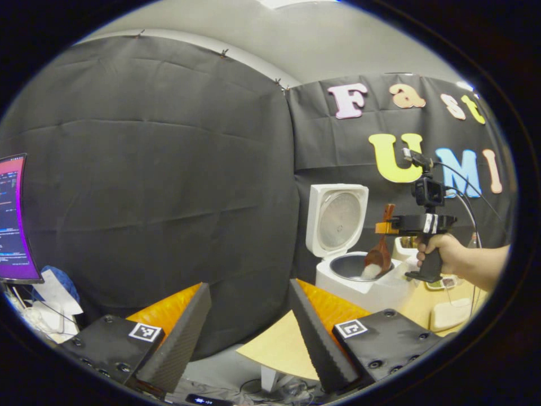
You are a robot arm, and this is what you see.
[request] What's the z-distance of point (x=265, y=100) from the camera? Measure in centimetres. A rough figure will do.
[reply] 106 centimetres
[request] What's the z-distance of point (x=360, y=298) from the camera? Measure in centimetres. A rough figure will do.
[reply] 37 centimetres
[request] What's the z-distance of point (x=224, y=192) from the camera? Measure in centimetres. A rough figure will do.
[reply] 80 centimetres
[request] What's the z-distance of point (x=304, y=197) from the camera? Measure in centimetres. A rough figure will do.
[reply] 118 centimetres
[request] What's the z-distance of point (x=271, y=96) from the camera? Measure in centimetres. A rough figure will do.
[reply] 113 centimetres
